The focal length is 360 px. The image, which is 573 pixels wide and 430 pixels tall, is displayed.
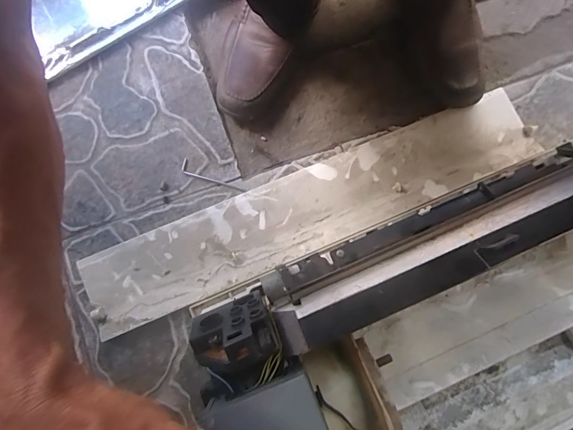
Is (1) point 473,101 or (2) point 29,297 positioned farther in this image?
(1) point 473,101

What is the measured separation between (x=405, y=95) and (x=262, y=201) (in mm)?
251

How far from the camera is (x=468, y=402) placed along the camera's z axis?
0.440 meters

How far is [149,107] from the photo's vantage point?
1.631 feet

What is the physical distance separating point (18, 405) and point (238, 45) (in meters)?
0.457

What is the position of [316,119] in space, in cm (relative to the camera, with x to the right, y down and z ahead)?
(4.2, -13.4, 51.0)

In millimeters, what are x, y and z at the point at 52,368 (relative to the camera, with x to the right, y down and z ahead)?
(-114, 74, 171)

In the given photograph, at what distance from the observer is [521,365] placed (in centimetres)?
45.3

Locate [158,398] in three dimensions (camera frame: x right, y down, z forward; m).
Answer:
(-0.158, 0.225, 0.439)

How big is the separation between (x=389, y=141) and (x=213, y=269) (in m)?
0.293

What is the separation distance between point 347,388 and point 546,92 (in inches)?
19.83

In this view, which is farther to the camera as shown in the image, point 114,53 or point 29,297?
point 114,53

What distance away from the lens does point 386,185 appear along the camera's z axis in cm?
48.7

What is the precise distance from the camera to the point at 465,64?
0.490 meters

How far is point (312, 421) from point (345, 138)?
1.192 ft

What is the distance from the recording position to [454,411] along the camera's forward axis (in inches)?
17.24

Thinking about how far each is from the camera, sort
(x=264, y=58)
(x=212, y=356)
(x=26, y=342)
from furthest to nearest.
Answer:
1. (x=264, y=58)
2. (x=212, y=356)
3. (x=26, y=342)

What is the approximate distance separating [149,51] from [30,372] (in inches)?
18.43

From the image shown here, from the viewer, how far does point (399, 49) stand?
507 millimetres

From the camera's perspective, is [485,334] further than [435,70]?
No

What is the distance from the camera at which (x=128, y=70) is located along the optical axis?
1.655 feet

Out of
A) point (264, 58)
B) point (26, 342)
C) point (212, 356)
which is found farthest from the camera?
point (264, 58)

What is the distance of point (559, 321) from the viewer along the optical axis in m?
0.410
